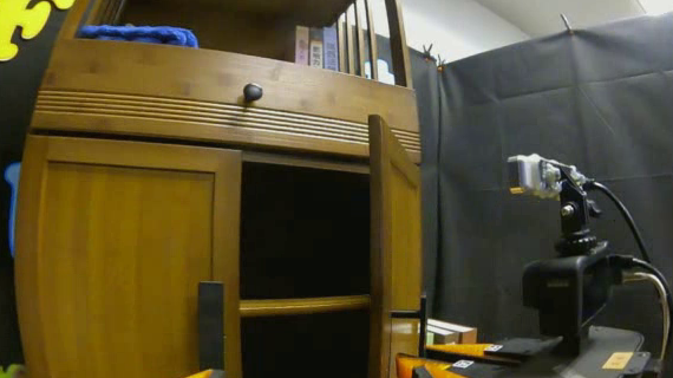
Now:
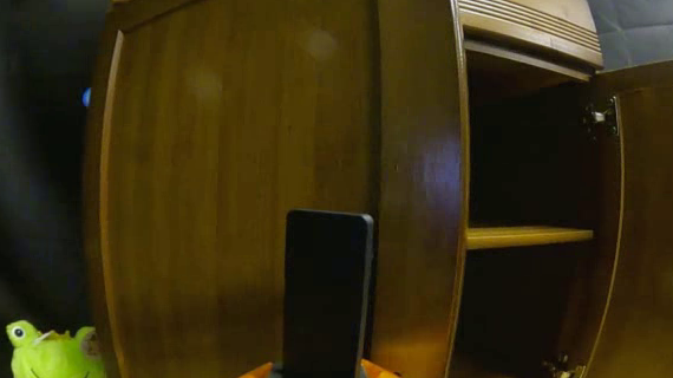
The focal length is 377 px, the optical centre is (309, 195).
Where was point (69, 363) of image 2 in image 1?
out of view
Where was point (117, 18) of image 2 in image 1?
[33, 144]
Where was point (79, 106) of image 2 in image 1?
[2, 181]
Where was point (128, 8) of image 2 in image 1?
[40, 139]
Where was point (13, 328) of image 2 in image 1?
out of view
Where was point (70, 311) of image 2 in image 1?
out of view
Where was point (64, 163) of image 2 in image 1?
out of view
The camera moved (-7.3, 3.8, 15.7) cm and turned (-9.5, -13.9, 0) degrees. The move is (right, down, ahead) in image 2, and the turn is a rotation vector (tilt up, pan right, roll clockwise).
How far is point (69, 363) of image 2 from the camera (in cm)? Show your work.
Match in image 1: out of view, so can't triangulate
Estimated depth ≈ 36.0 cm
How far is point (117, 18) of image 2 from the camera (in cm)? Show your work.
Match in image 1: (33, 144)
Lens distortion: too large to triangulate
Estimated depth ≈ 26.6 cm
